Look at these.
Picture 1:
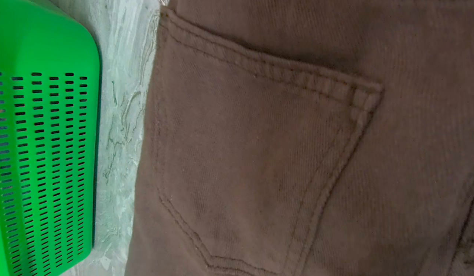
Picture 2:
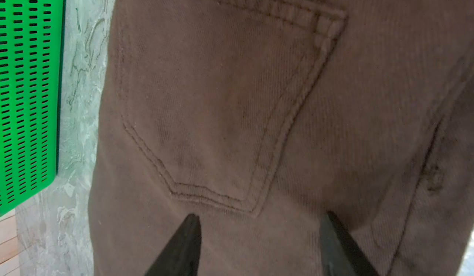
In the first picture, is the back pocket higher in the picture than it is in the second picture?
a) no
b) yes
a
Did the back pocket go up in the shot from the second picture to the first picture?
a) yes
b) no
b
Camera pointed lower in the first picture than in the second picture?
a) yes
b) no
b
